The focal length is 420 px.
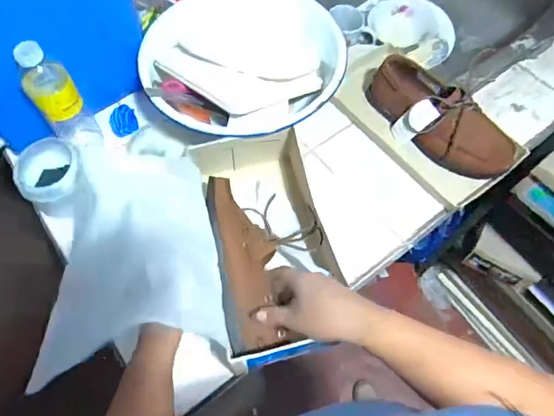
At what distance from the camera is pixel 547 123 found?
727 mm

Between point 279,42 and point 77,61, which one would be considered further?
point 279,42

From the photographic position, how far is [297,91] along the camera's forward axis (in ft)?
2.340

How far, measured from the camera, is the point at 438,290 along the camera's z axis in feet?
4.532

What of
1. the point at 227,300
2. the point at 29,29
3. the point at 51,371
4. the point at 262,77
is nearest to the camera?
the point at 51,371

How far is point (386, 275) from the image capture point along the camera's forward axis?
56.82 inches

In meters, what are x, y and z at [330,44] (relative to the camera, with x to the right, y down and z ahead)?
(0.087, -0.271, 0.711)

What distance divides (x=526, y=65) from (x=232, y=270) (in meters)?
0.668

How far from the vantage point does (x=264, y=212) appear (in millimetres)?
629

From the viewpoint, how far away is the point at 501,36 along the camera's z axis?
99.4 cm

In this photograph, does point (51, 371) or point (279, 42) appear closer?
point (51, 371)

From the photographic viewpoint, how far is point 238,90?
0.699 metres

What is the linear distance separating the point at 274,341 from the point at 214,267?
4.38 inches

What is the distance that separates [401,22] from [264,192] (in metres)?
0.658

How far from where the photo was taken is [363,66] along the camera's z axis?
77.3 centimetres

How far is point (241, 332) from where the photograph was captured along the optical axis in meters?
0.494

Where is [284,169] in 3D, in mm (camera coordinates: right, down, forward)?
(11, -58, 647)

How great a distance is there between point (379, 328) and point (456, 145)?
13.83 inches

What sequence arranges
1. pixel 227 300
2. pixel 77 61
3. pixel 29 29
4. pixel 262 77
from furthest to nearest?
pixel 262 77
pixel 77 61
pixel 29 29
pixel 227 300

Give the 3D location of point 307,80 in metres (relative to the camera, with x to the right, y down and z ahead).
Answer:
(0.050, -0.213, 0.715)

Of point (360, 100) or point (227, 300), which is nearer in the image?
point (227, 300)

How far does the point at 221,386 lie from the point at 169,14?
0.566 m

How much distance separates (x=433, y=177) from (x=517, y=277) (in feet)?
2.027
